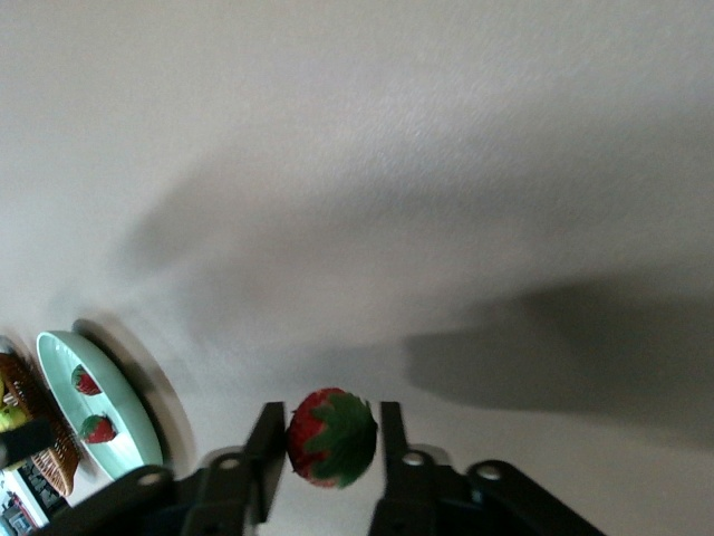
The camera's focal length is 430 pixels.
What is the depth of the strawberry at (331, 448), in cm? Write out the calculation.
Actual size ≈ 3.2 cm
Opposite edges: (329, 486), (335, 387)
Apparent size = sqrt((335 - 329)^2 + (486 - 387)^2) = 99 px
Depth = focal length * actual size / apparent size = 430 * 3.2 / 99 = 13.9 cm
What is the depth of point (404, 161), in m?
0.149
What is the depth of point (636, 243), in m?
0.116
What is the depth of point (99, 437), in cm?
42.6
